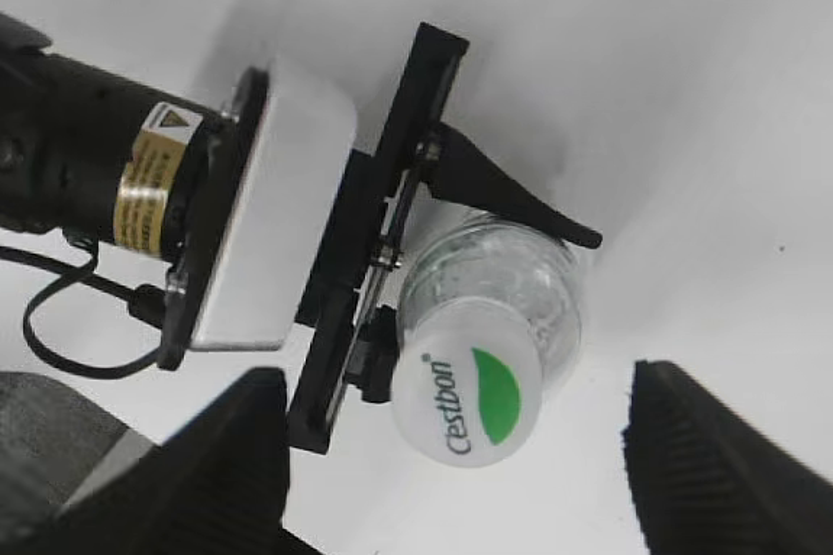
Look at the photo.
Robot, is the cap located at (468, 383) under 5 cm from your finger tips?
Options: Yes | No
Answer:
Yes
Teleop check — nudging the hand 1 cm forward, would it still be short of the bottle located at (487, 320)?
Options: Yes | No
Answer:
Yes
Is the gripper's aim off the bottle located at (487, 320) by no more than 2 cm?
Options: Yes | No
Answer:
Yes
